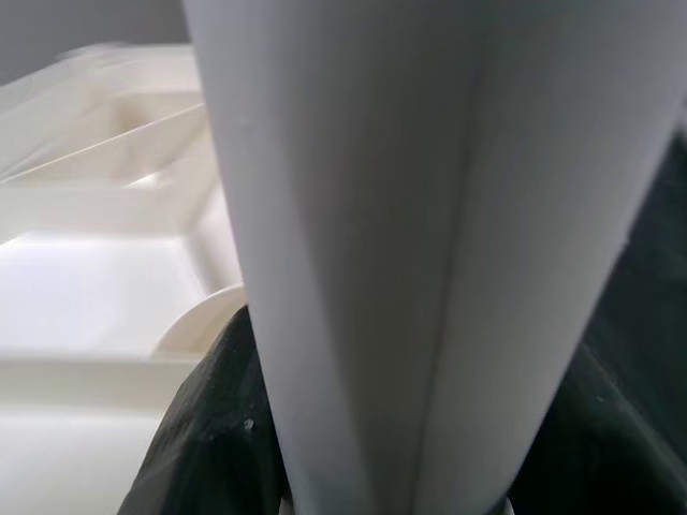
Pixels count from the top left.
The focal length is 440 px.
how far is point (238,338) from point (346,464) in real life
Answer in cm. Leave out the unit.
2.3
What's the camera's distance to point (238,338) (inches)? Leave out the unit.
2.6
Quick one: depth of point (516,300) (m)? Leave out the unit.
0.054
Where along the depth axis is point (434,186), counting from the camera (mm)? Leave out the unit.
46
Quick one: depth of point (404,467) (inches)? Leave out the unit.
2.2
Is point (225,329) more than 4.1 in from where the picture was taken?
No.
